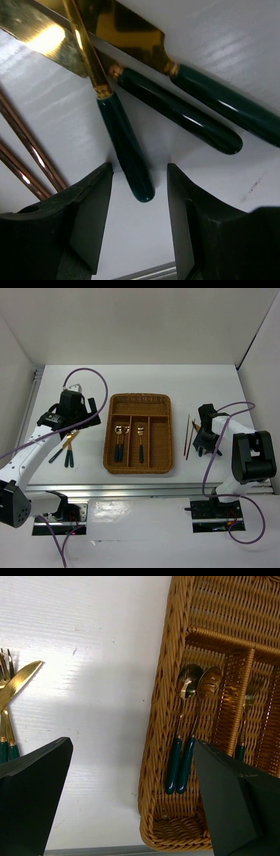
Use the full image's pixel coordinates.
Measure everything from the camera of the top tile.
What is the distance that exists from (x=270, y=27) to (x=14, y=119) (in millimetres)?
132

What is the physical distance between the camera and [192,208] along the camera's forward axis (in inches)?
2.96

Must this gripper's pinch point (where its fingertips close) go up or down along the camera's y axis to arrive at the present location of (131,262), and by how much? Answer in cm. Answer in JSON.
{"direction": "down", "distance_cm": 10.8}

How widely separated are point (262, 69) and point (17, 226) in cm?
11.7

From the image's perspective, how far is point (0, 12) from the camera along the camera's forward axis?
0.09m

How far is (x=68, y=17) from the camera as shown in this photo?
9.2cm

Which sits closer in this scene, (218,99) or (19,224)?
(19,224)

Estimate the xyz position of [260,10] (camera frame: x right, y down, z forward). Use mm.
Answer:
(50, -54, 93)

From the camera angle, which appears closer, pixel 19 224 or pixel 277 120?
pixel 19 224

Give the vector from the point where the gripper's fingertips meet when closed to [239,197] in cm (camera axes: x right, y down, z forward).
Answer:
(7.8, 2.7, 2.3)

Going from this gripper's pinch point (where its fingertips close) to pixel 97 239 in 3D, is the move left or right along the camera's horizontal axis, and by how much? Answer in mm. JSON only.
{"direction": "left", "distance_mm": 19}

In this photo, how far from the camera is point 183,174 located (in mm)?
117

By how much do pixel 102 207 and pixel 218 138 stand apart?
71mm

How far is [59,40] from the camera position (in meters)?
0.10

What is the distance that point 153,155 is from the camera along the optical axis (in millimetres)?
143

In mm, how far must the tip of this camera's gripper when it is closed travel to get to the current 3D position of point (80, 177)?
39

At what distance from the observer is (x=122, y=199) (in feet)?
0.56

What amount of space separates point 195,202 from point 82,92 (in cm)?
7.6

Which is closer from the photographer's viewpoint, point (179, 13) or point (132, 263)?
point (179, 13)

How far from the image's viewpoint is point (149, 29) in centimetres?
9.6

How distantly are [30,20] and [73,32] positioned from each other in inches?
0.70

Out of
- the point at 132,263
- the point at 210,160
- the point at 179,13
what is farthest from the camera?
the point at 132,263

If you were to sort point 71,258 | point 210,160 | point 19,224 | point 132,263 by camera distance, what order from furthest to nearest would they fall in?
point 132,263
point 210,160
point 71,258
point 19,224

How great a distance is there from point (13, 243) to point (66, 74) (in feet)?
0.27

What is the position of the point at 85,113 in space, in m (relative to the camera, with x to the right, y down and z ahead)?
(-0.029, -0.014, 0.123)

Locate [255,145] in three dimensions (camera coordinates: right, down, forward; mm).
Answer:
(72, 3, 140)

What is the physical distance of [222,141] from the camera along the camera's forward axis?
12.4 centimetres
